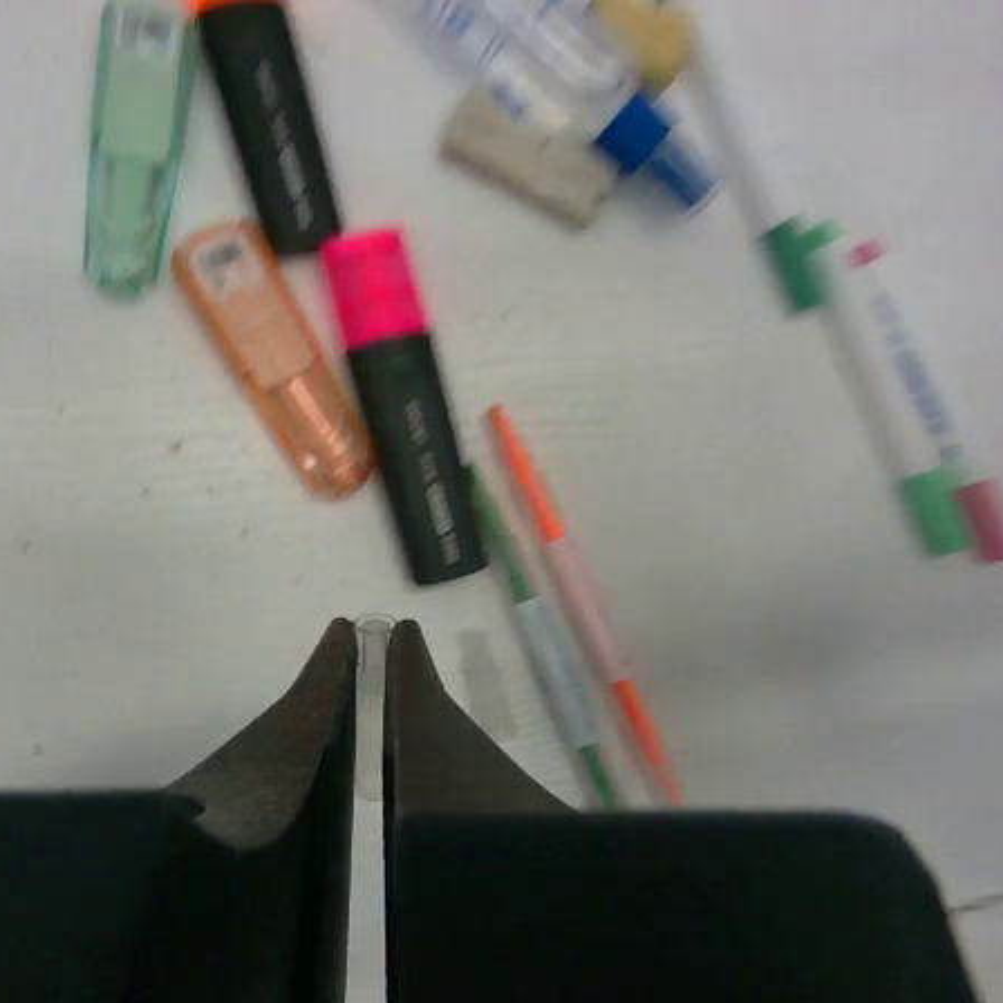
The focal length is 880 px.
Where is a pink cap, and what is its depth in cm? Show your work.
Pixel: (375, 287)
Endpoints: (359, 233), (387, 337)
Size in pixels = √((387 - 359)² + (337 - 233)²) = 108 px
Actual size ≈ 3.5 cm
Distance from the camera = focal length × actual size / size in pixels = 880 × 3.5 / 108 = 28.5 cm
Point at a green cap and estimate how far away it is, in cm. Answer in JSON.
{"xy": [135, 148], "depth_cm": 26.8}
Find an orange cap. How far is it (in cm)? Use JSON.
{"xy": [274, 359], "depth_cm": 27.4}
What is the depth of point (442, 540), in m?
0.280
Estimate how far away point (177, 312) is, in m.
0.278
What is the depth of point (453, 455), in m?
0.279
